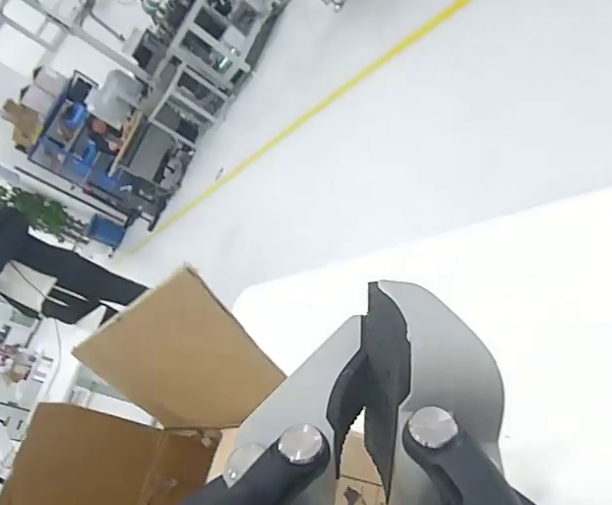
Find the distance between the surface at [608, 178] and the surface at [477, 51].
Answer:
roughly 96.5 centimetres
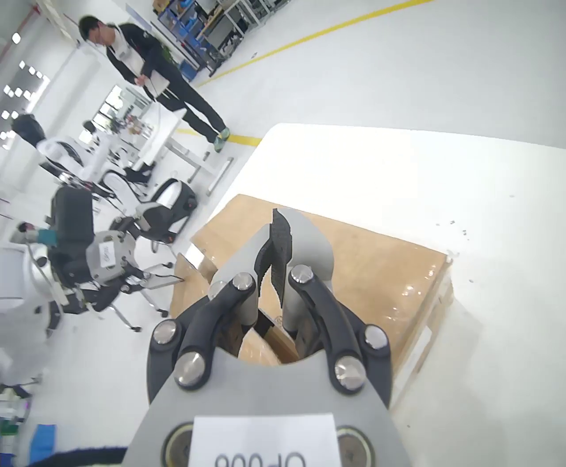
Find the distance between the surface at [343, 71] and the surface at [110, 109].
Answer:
roughly 544.8 centimetres
